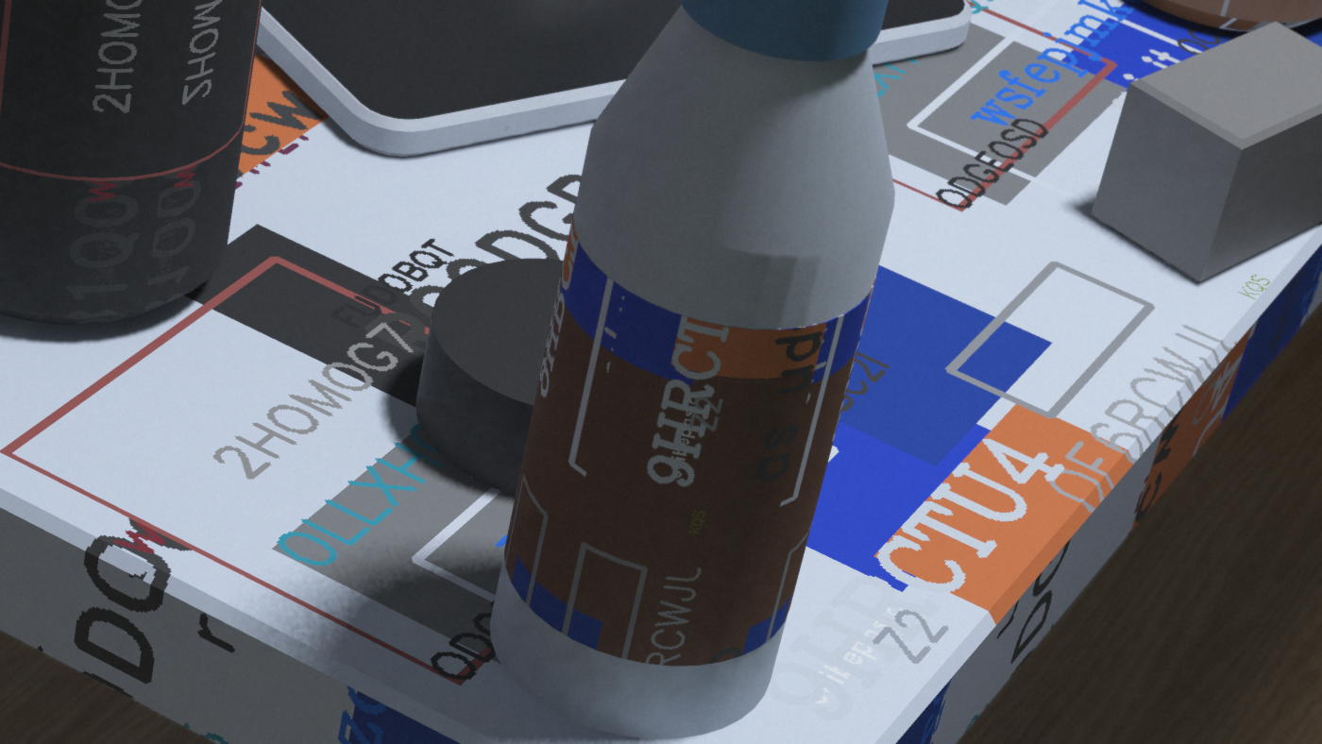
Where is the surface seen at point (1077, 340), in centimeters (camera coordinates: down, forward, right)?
(-0.6, 70.9, 7.9)

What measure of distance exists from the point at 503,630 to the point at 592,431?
4.8cm

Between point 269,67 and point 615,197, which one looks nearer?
point 615,197

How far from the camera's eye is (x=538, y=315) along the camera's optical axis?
646 mm

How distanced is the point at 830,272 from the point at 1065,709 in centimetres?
123.7

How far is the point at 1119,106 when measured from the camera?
0.788 m

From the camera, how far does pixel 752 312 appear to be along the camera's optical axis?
0.543 m

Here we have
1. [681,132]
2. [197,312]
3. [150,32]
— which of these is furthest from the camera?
[197,312]

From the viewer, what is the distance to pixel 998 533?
65.2 cm

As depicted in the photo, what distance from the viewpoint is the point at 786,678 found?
0.607 metres

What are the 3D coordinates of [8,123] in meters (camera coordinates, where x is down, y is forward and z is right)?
(-0.041, 0.622, -0.109)

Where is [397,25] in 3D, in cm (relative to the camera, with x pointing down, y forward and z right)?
(-6.9, 74.2, -5.2)

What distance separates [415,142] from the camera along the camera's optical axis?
0.715m

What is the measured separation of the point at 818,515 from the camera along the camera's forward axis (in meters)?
0.646

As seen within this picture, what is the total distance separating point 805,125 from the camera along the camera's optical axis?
534mm

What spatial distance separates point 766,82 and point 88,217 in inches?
5.95

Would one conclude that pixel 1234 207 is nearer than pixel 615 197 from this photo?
No

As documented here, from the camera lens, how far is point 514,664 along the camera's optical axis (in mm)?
593

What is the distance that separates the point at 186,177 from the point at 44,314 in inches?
1.36

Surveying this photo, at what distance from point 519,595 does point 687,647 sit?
2.9cm

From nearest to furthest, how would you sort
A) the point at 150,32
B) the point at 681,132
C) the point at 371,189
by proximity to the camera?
the point at 681,132, the point at 150,32, the point at 371,189

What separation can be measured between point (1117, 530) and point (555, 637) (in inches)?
5.94

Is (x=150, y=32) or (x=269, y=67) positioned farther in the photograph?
(x=269, y=67)
